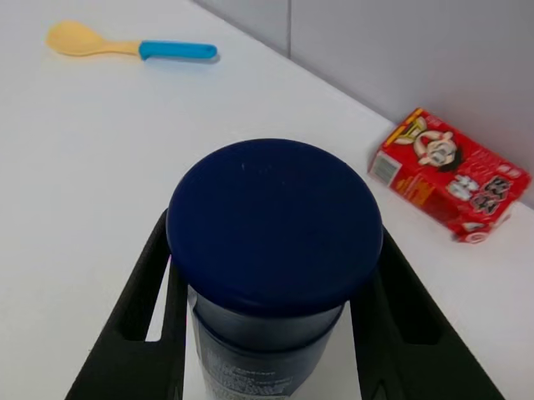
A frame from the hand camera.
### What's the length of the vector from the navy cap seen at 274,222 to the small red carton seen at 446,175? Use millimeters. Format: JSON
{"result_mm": 225}

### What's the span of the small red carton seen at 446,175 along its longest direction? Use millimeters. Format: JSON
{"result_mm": 96}

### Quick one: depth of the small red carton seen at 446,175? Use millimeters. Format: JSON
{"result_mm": 282}

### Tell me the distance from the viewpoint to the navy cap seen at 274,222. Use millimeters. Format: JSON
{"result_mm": 108}

